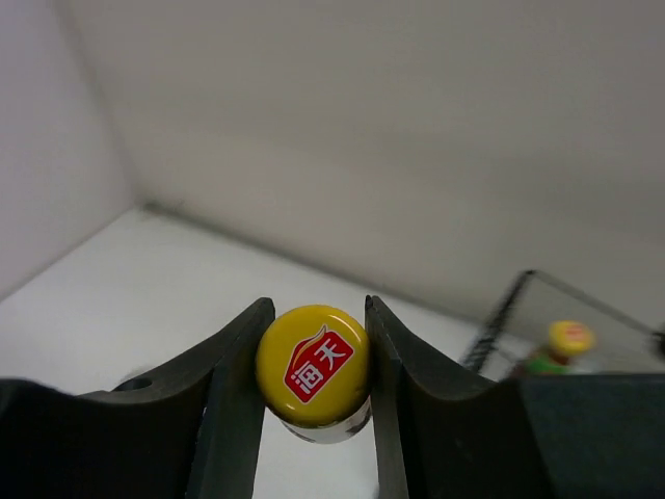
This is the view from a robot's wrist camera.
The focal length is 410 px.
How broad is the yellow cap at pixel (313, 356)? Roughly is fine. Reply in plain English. The yellow cap at pixel (313, 356) has a width of 3 cm.
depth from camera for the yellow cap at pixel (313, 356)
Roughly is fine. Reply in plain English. From the lens, the yellow cap at pixel (313, 356) is about 11 cm away.
